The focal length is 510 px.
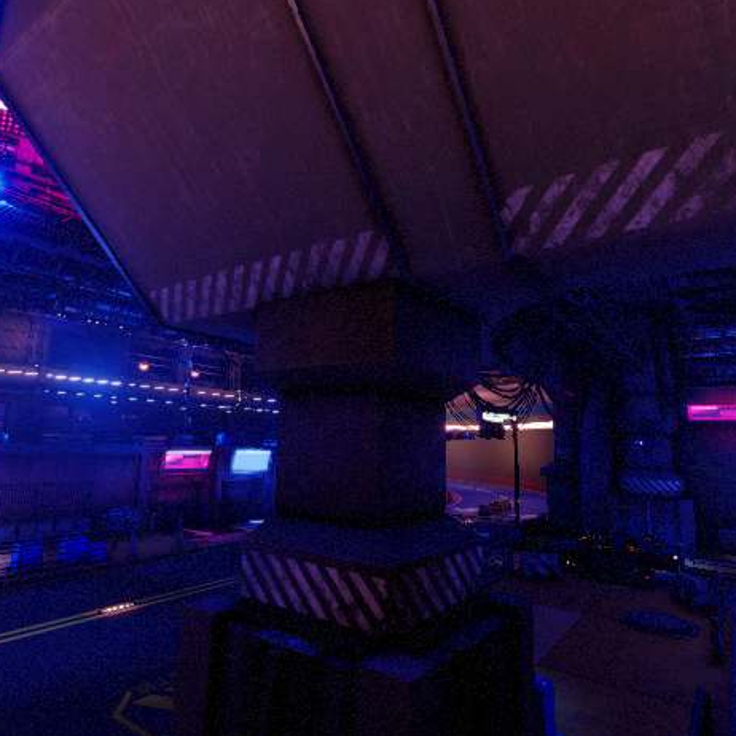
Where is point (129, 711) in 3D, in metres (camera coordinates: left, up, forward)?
(4.73, -6.79, 10.30)

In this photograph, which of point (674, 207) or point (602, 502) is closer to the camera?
point (674, 207)

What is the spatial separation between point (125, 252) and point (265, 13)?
5.34 metres

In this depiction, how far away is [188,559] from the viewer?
22.9 metres

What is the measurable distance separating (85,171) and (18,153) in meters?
25.1

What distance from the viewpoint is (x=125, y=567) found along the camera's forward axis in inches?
835

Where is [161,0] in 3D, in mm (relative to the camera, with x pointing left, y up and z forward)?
(2485, 4425, 5945)

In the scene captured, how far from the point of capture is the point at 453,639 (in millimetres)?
7099

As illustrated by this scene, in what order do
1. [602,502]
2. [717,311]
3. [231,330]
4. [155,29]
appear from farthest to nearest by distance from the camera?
[602,502] > [717,311] > [231,330] > [155,29]

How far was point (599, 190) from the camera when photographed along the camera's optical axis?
5.20 metres

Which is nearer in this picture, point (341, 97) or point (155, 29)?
point (341, 97)

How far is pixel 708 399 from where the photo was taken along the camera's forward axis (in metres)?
28.8

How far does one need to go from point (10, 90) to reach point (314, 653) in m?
9.62

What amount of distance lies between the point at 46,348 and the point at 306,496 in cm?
2950

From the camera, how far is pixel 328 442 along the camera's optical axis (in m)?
7.79

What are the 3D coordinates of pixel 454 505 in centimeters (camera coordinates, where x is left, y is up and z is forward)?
(-780, -1235, 4661)

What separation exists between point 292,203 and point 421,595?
5648 millimetres

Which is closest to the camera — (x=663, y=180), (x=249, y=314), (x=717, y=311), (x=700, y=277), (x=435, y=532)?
(x=663, y=180)

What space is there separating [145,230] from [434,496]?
6.66m

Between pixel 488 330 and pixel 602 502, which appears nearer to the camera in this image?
pixel 488 330

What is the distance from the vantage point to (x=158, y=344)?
37074 mm

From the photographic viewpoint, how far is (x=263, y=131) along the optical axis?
21.2 feet

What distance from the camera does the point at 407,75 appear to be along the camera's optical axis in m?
5.30
